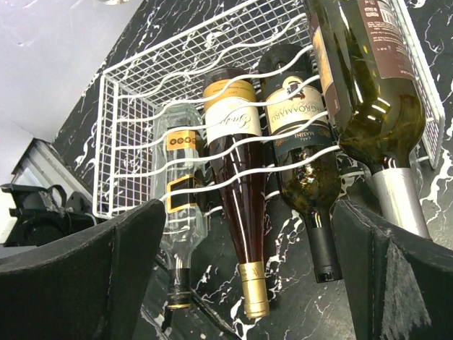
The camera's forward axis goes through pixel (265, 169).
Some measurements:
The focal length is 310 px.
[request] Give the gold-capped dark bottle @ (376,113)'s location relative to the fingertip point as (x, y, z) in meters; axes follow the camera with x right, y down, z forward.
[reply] [0.091, -0.059, 0.084]
